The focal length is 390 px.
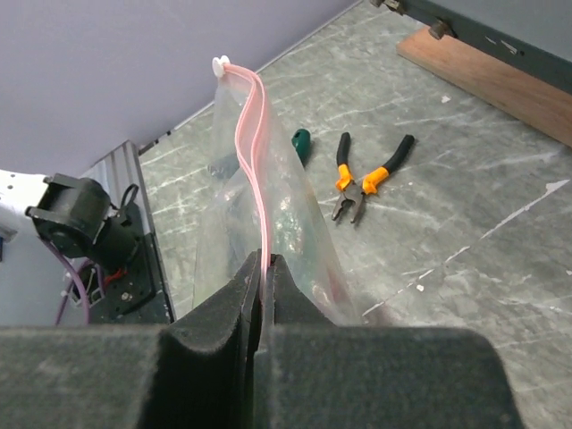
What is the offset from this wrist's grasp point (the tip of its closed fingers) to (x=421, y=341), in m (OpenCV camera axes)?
(0.019, -0.007, -0.116)

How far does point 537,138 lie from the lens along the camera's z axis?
411 mm

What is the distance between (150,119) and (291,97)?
303 mm

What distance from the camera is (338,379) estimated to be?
3.1 cm

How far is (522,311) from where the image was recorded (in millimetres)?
327

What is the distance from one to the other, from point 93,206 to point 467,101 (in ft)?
1.584

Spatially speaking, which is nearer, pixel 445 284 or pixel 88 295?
pixel 445 284

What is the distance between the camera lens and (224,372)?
0.051 m

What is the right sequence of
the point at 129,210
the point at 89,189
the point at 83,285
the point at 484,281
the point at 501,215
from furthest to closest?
the point at 129,210
the point at 83,285
the point at 89,189
the point at 501,215
the point at 484,281

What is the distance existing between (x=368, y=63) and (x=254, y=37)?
25.8cm

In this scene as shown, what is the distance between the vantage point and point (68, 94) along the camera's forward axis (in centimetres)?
67.0

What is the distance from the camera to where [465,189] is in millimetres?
412

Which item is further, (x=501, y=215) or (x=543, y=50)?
(x=501, y=215)

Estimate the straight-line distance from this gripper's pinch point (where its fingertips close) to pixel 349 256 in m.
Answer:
0.287

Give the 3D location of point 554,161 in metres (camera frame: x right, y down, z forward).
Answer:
(0.270, -0.053, 0.389)

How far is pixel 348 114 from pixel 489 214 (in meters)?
0.248

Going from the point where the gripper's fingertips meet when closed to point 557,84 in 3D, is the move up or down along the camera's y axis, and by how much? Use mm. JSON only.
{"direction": "up", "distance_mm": 84}

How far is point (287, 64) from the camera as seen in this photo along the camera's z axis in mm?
694

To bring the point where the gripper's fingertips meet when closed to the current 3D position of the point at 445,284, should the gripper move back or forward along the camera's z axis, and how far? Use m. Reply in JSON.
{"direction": "forward", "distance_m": 0.217}

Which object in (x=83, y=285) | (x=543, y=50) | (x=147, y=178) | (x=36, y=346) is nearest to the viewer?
(x=36, y=346)

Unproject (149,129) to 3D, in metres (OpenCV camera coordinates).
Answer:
(-0.273, -0.171, 0.770)

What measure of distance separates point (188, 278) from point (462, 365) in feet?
1.636

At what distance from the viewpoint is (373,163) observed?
485 mm

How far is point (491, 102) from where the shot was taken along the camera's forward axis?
1.501ft

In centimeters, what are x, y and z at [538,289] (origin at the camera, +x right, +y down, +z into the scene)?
(21.6, 6.4, 33.2)

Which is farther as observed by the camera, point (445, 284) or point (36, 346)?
point (445, 284)

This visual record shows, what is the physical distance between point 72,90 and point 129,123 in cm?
11.1
